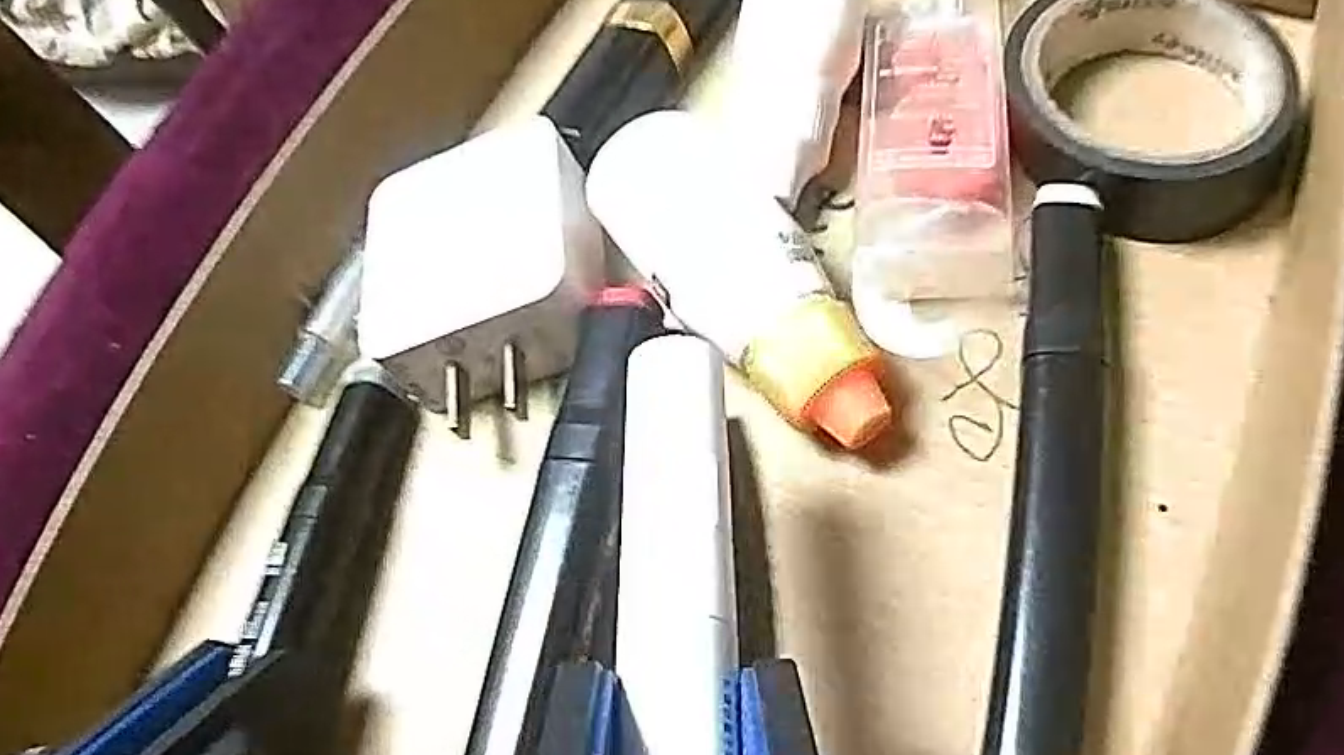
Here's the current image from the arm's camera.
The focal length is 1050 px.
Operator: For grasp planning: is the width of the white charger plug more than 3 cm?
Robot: Yes
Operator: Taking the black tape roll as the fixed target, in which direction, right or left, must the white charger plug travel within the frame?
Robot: right
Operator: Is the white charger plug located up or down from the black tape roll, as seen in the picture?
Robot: down
